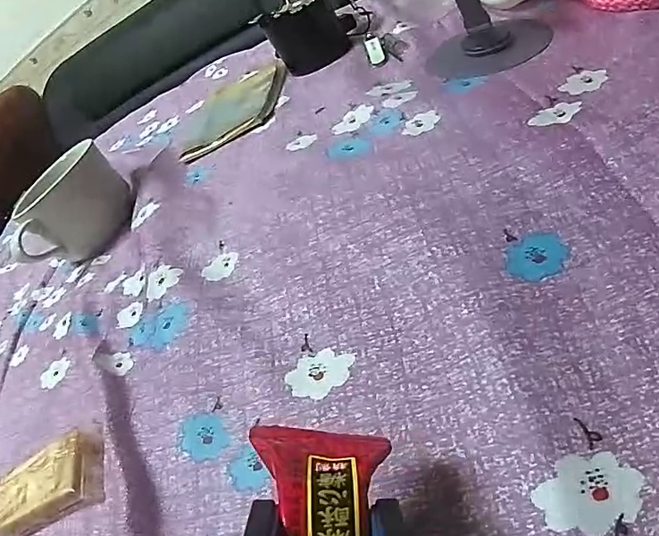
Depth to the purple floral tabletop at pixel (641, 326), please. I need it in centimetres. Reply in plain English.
Relative to the camera, the purple floral tabletop at pixel (641, 326) sits at a depth of 13.9 centimetres.
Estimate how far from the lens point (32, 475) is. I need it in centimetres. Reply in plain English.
The distance between the lens and point (32, 475) is 22.0 centimetres.
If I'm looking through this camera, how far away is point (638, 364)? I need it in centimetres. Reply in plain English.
Point (638, 364) has a depth from the camera of 13.2 centimetres.
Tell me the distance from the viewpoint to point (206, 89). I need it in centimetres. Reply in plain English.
Seen from the camera, point (206, 89) lies at a depth of 54.5 centimetres.
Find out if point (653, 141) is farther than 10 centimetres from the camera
Yes
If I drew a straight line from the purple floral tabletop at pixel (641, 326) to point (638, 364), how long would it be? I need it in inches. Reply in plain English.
Measured in 3D, the distance from the purple floral tabletop at pixel (641, 326) to point (638, 364) is 0.5 inches.
